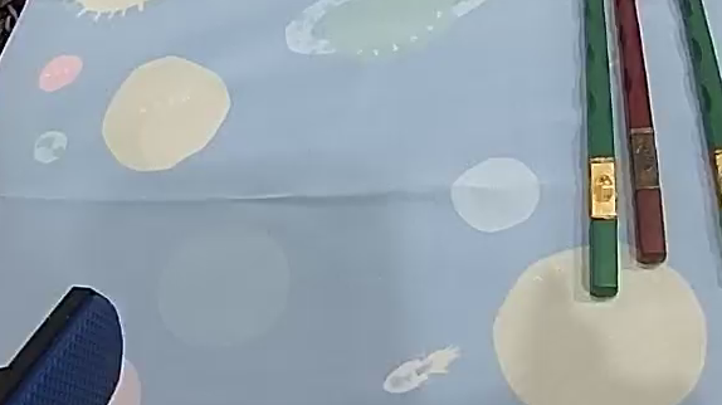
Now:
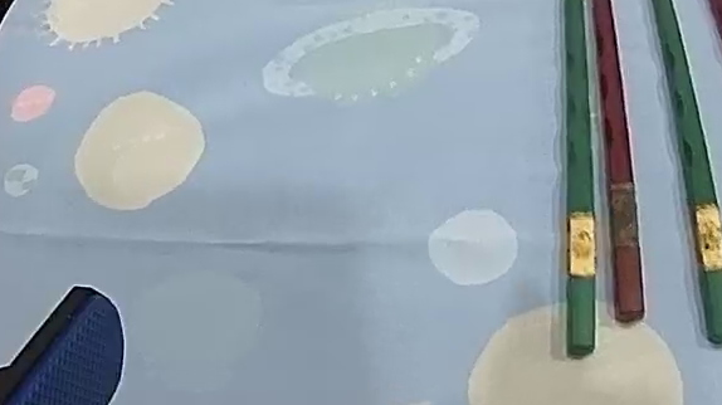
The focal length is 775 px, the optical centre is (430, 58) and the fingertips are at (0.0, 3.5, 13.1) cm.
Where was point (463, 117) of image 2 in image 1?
[483, 68]
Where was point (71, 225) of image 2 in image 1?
[100, 189]
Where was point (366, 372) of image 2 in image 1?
[393, 319]
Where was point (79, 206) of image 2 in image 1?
[108, 170]
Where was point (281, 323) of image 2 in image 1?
[308, 274]
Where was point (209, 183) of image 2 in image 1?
[235, 141]
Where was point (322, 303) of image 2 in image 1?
[348, 253]
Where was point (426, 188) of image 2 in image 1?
[448, 139]
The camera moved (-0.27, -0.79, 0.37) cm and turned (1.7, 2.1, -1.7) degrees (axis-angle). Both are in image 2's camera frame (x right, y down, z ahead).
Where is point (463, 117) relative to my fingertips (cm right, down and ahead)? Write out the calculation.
Match in image 1: (483, 68)
Lens distortion: small
With the camera's turn undone = (483, 68) rotated by (-1.7, -2.1, 1.7) degrees = (454, 92)
Parallax in y = 92 - 117 = -25 px
Pixels from centre = 92 - 58 = 34 px
Depth = (focal length × move down - pixels from centre × move ahead) / parallax = (775 × (-0.79) - 34 × 0.37) / (-25) = (-612.25 - 12.58) / (-25) = -624.83 / (-25) = 25.0 cm
Right of the camera = (x - centre x) × depth / focal length = (463 - 430) × 25.0 / 775 = 1.1 cm
Down from the camera = (y - centre y) × depth / focal length = (117 - 58) × 25.0 / 775 = 1.9 cm
From the fingertips = (right, down, depth) - fingertips = (1.1, 1.9, 25.0) - (0.0, 3.5, 13.1) = (1.1, -1.6, 11.9) cm
Between the fingers? no
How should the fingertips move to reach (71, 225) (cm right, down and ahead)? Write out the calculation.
Match in image 1: (100, 189)
Lens distortion: too large to triangulate
Depth ≈ 23.5 cm
Right of the camera ≈ -12.0 cm
Down from the camera ≈ 5.6 cm
From the fingertips = (right, down, depth) - fingertips = (-12.0, 5.6, 23.5) - (0.0, 3.5, 13.1) = (-12.0, 2.1, 10.4) cm
Between the fingers? no
